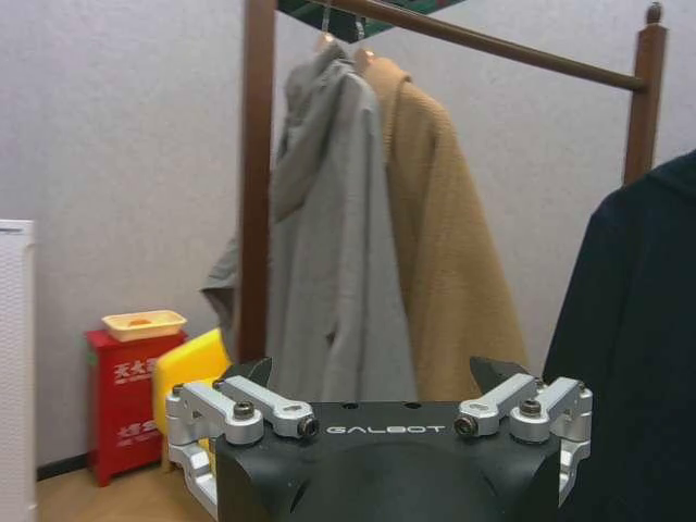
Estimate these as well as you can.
Please compute the straight-line distance between point (x=37, y=48) and point (x=38, y=320). [centimetres] A rough figure will do. Say it as you would aloud. Answer: One hundred one centimetres
Say whether point (x=38, y=320) is located less than 100 centimetres from the camera that shot this. Yes or no? Answer: No
How far is point (x=148, y=473) from point (x=178, y=324) in centimetres? A rough figure will do. Say it as you would aloud. Answer: Sixty-one centimetres
What's the depth to point (x=148, y=473) in centimetres? A rough figure will do. Say it as you would aloud. Answer: One hundred seventy-three centimetres
For this photo, is point (x=422, y=49) or point (x=46, y=133) closer to the camera? Answer: Point (x=46, y=133)
